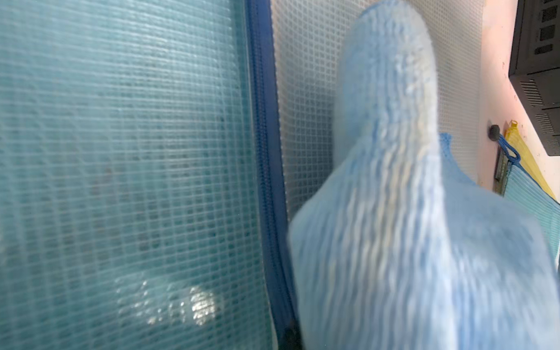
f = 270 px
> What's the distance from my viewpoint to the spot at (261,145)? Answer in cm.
around 10.1 centimetres
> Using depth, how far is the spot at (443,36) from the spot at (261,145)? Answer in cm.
around 17.1 centimetres
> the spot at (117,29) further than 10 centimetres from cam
no
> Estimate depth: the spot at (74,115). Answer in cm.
around 7.2 centimetres
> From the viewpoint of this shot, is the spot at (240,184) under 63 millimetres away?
no
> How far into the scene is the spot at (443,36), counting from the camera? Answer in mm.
around 187 millimetres
